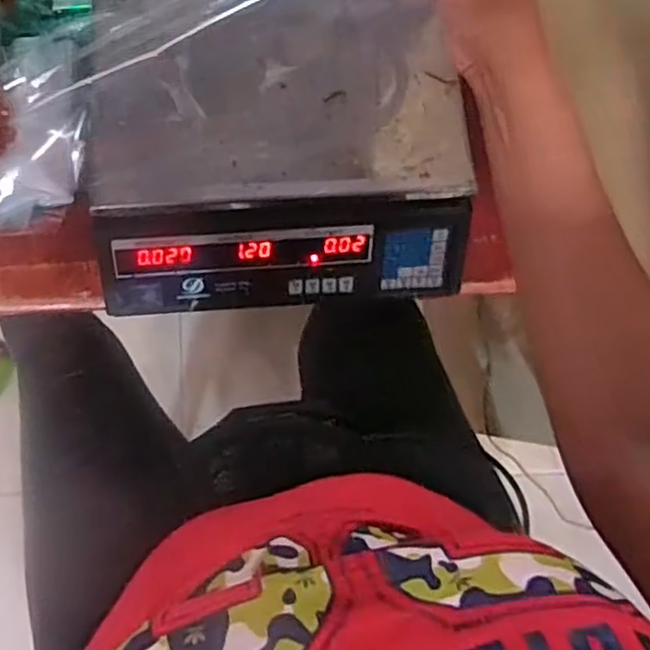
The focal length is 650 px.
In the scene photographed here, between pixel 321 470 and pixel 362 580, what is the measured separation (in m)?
0.186

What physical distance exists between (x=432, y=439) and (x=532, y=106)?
487 millimetres

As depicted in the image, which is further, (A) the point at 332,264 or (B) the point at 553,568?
(A) the point at 332,264

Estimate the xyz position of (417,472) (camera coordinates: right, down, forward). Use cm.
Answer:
(9.0, 14.7, 78.2)

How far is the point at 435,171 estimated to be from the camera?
0.576 m

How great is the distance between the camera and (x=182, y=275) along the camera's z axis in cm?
59.9

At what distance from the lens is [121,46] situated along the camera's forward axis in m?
0.541

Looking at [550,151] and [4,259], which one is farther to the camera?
[4,259]

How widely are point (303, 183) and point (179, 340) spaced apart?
1.929 feet

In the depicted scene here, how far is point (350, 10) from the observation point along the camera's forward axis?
1.846ft

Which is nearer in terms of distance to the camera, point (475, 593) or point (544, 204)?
point (475, 593)

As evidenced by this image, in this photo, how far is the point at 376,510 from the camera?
16.93 inches

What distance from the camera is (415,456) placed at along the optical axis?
2.583 ft

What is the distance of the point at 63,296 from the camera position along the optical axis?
2.074 ft

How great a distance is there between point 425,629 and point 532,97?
259mm

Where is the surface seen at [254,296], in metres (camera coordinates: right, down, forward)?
(-0.071, -0.031, 0.628)

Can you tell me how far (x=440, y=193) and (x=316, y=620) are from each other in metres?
0.384

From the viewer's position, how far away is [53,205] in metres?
0.630

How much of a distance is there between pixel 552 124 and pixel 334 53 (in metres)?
0.267

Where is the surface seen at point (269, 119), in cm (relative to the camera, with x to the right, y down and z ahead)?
(-5.0, -18.5, 55.4)

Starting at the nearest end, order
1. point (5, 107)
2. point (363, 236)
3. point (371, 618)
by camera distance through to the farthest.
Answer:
point (371, 618)
point (5, 107)
point (363, 236)

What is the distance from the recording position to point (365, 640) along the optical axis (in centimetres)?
28.1

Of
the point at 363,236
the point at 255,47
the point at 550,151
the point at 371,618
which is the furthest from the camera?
the point at 363,236
